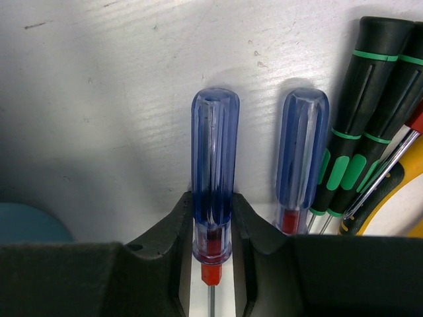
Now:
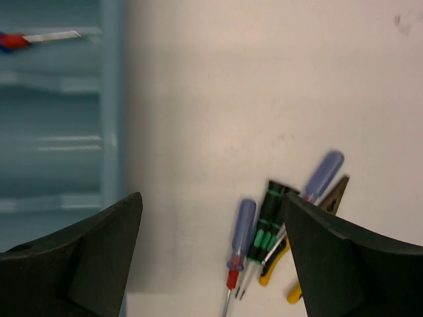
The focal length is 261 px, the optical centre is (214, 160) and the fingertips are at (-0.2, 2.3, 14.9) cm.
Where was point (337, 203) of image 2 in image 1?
out of view
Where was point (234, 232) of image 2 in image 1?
[277, 169]
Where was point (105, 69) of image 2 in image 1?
out of view
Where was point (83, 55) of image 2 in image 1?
out of view
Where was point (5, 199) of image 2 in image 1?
out of view
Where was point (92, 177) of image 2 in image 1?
out of view
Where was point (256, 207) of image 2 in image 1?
[325, 104]
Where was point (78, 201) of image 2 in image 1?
out of view
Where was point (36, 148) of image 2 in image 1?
out of view
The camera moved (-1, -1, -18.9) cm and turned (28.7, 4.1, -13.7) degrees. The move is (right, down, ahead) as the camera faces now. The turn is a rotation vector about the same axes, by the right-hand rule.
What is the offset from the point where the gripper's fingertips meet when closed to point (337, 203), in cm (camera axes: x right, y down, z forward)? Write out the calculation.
In image 1: out of view, so can't triangulate
Estimated depth ≈ 30.2 cm
Right of the camera = (x - centre x) × depth / focal length = (337 - 214) × 30.2 / 261 = 14.2 cm
Down from the camera = (y - centre y) × depth / focal length = (203 - 160) × 30.2 / 261 = 5.0 cm
From the fingertips = (right, down, depth) - fingertips = (14.2, 5.0, 30.2) - (-0.2, 2.3, 14.9) = (14.4, 2.7, 15.3) cm
If I closed now, would that point be between the fingertips? no
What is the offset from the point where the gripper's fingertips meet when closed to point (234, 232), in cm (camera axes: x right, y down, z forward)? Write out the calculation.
In image 1: (277, 169)
Lens distortion: small
Corrected for the turn = (277, 169) rotated by (-28.7, -4.1, 13.7) degrees = (245, 328)
Parallax in y = 328 - 232 = 96 px
Pixels from centre = 328 - 160 = 168 px
Depth = (focal length × move down - pixels from centre × move ahead) / parallax = (261 × (-1) - 168 × (-18.9)) / 96 = (-261 - (-3175.2)) / 96 = 2914.2 / 96 = 30.4 cm
Right of the camera = (x - centre x) × depth / focal length = (234 - 214) × 30.4 / 261 = 2.3 cm
Down from the camera = (y - centre y) × depth / focal length = (232 - 160) × 30.4 / 261 = 8.4 cm
From the fingertips = (right, down, depth) - fingertips = (2.3, 8.4, 30.4) - (-0.2, 2.3, 14.9) = (2.5, 6.1, 15.5) cm
If I closed now, would that point be between the fingertips? no
